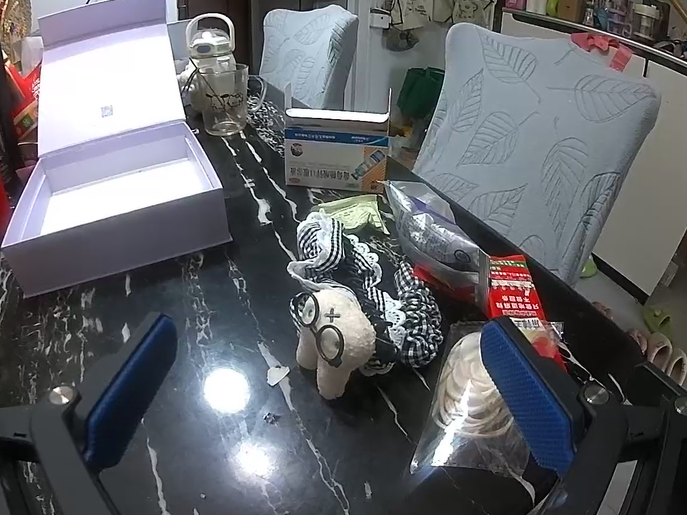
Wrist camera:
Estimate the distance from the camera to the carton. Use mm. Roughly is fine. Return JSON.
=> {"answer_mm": 409}
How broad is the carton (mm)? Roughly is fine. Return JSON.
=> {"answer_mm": 118}
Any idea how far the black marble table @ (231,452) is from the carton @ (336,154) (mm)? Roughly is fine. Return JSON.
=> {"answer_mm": 316}
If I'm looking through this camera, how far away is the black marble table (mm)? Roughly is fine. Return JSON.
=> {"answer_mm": 172}
